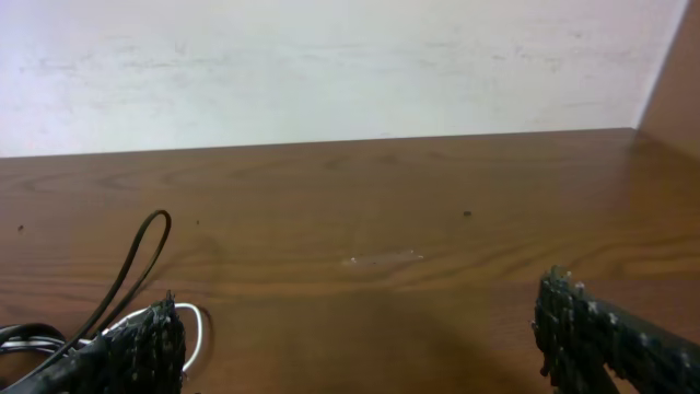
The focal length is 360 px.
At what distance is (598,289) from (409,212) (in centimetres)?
20.0

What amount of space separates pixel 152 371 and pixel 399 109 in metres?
0.56

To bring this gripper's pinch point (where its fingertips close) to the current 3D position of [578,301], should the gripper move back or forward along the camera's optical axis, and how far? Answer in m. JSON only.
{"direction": "back", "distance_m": 0.017}

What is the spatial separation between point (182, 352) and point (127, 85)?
1.897ft

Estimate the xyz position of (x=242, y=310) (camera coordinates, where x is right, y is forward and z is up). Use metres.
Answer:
(-0.091, 0.308, -0.100)

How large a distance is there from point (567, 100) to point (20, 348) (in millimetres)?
751

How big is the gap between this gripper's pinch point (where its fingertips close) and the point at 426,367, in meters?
0.20

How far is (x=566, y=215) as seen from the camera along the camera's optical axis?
419mm

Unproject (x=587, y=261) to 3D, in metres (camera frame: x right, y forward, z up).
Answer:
(0.241, 0.351, -0.066)

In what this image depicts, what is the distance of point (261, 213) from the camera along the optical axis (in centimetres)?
43.4

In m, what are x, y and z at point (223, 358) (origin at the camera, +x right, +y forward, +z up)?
(-0.094, 0.269, -0.124)

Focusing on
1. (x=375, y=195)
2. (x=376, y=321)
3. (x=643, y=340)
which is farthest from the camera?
(x=375, y=195)

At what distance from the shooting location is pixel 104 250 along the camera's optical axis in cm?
38.1

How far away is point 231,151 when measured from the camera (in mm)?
591

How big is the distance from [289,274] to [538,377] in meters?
0.28

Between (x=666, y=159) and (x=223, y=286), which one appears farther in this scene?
(x=666, y=159)

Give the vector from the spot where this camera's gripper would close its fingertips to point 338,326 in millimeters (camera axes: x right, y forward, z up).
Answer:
(-6, 197, -74)

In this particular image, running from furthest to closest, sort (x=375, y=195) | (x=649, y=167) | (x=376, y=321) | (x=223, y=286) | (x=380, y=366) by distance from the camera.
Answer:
(x=649, y=167) > (x=375, y=195) > (x=223, y=286) > (x=376, y=321) > (x=380, y=366)

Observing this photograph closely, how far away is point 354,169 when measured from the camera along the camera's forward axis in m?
0.53

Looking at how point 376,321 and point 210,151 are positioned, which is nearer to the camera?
point 376,321

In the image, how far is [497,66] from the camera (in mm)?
565

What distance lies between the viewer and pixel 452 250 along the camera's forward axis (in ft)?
1.21

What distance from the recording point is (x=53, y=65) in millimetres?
526

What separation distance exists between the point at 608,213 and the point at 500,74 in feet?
0.90

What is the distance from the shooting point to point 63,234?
405 millimetres

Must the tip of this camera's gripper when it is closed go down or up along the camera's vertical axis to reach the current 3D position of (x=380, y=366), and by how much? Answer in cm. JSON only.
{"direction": "down", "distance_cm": 9.1}
